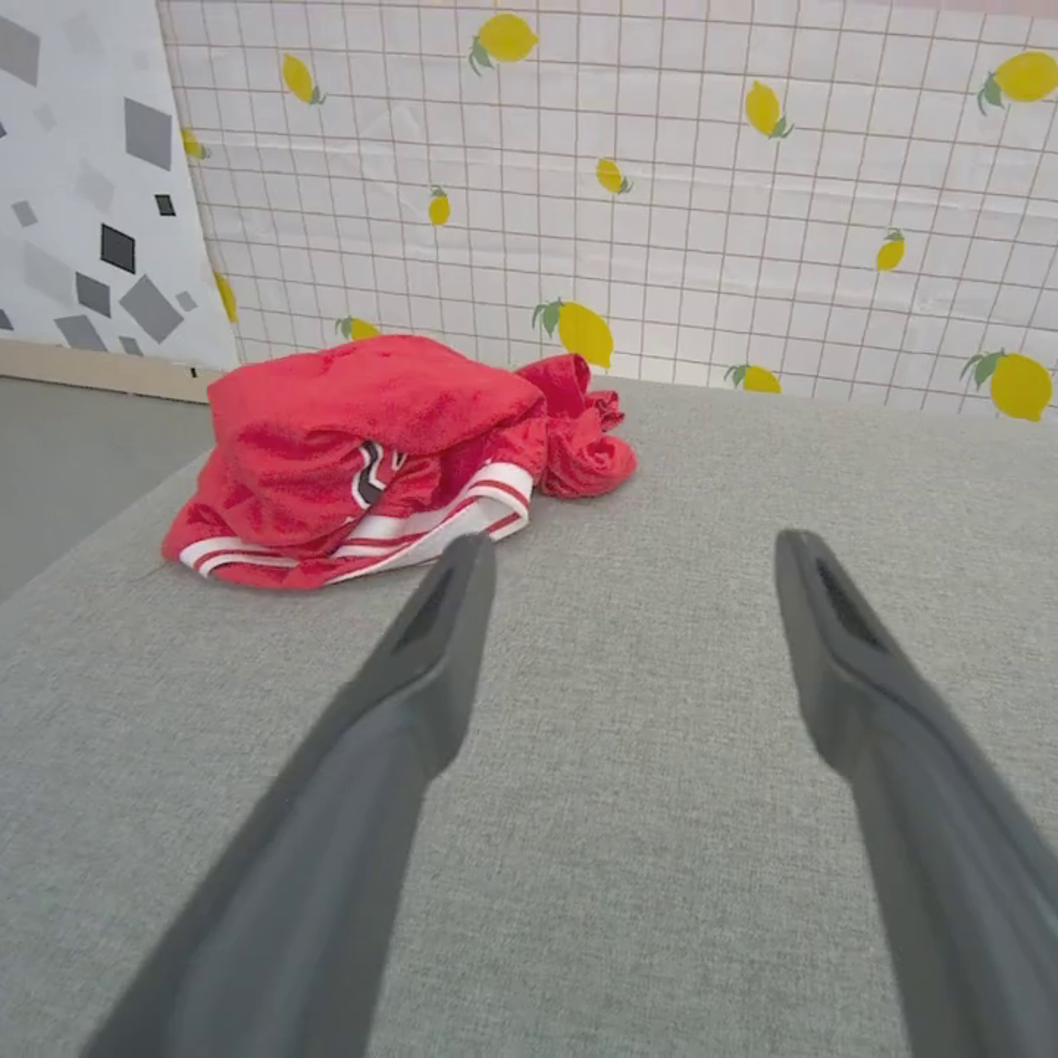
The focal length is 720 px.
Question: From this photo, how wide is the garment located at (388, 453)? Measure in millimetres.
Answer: around 96 mm

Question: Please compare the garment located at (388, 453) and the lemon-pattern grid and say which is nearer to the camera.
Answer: the garment

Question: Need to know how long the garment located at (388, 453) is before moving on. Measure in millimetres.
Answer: around 218 mm

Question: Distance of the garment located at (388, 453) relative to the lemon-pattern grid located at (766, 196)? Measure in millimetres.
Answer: around 735 mm

